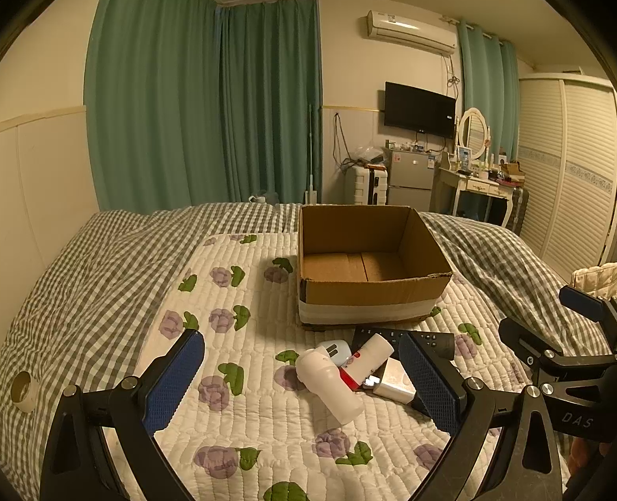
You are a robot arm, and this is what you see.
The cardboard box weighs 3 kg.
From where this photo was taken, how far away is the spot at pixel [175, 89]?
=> 1118 millimetres.
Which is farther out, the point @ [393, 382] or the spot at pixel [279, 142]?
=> The spot at pixel [279, 142].
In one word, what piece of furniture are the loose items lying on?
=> Bed
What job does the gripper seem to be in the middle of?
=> Packing items into a box
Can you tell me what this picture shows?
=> Black gripper jaws reach over a bed where an open cardboard box sits behind a small pile of objects, with green curtains, a television and an air conditioner in the room beyond.
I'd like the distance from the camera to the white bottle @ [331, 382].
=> 235 millimetres.
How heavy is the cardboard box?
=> The cardboard box weighs 3 kg.
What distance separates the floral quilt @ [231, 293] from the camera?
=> 386 millimetres.
